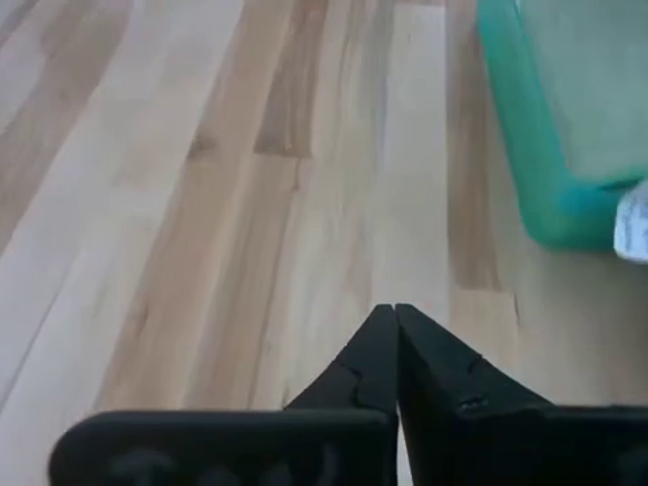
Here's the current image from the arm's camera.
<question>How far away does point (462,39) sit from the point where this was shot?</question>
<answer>About 35.4 centimetres.</answer>
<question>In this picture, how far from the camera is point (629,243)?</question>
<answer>About 19.4 centimetres.</answer>
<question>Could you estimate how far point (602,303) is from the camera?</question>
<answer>About 23.8 centimetres.</answer>
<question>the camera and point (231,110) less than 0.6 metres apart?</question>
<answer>Yep.</answer>
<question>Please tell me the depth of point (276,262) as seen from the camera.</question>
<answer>About 25.8 centimetres.</answer>
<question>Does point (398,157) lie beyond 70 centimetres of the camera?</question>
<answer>Nope.</answer>
